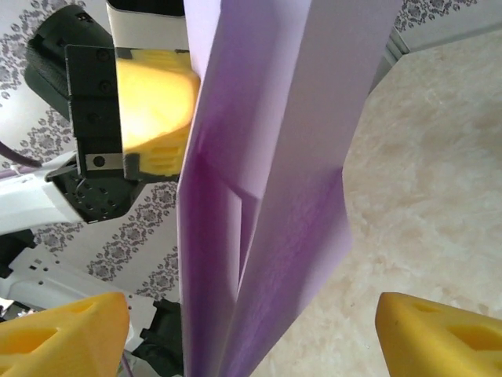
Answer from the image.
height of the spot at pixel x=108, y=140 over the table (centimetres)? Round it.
It's 33 cm up.
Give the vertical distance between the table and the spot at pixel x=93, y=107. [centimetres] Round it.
Its height is 34 cm.
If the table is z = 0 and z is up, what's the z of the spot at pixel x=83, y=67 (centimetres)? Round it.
Its height is 36 cm.
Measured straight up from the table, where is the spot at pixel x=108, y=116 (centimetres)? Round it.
It's 33 cm up.
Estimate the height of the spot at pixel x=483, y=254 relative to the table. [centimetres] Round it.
It's 0 cm up.
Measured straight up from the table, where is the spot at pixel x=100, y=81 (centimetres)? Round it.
It's 35 cm up.
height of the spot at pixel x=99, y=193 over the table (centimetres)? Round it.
Its height is 31 cm.
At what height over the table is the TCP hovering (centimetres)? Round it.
The tips are 26 cm up.
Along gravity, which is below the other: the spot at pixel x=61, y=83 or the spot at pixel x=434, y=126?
The spot at pixel x=434, y=126 is lower.
